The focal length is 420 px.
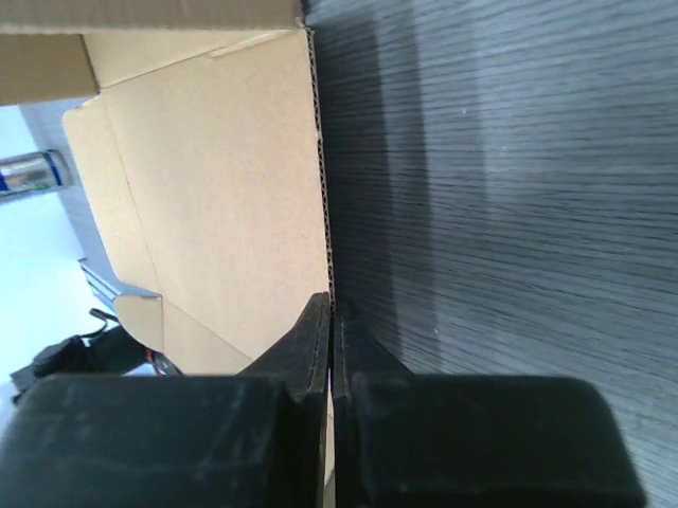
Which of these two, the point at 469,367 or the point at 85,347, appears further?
the point at 85,347

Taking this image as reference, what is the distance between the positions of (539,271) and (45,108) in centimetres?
57.3

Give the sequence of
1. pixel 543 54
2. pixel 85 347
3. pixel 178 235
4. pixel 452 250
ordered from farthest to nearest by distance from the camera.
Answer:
pixel 85 347
pixel 178 235
pixel 452 250
pixel 543 54

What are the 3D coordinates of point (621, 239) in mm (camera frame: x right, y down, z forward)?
(70, -3, 102)

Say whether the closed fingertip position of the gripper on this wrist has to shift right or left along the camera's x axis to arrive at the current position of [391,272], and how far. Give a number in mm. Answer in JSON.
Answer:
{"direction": "right", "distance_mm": 23}

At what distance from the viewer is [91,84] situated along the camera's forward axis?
301mm

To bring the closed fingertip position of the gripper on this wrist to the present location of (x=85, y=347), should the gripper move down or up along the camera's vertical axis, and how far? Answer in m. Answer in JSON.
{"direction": "down", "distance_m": 0.095}

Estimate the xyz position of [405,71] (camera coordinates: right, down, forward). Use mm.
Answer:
(20, -56, 127)

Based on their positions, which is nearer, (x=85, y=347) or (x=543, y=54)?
(x=543, y=54)

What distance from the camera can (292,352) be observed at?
0.091 metres

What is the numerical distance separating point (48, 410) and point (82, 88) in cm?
34.0

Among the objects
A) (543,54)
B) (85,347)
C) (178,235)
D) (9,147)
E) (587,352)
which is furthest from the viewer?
(9,147)

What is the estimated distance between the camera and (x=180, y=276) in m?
0.335

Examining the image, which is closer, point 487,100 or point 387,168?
point 487,100

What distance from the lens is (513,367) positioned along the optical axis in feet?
0.468

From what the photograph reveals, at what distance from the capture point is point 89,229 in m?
0.581

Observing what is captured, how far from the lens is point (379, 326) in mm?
188

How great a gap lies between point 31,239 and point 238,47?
28.54 inches

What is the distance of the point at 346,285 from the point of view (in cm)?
19.3

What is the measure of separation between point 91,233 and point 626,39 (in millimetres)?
645

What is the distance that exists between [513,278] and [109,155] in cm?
34.0

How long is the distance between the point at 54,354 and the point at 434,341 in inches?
18.85

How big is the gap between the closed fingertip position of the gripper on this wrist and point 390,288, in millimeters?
33

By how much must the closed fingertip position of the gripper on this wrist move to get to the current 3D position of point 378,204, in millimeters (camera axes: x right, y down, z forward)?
(17, -37, 9)

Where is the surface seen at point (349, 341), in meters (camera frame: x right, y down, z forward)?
(0.002, 0.021, 0.098)

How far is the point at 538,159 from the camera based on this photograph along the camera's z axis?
10.9 cm

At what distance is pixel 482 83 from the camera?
0.112 meters
